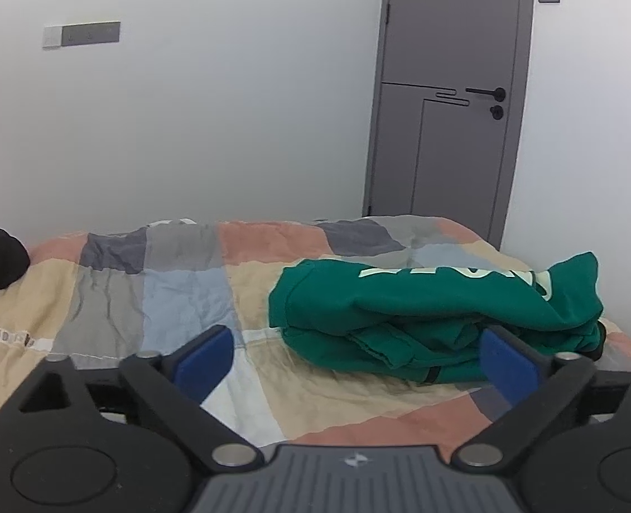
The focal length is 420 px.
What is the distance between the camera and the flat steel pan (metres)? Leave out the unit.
Not in this picture
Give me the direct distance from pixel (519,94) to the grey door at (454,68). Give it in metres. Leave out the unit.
0.35
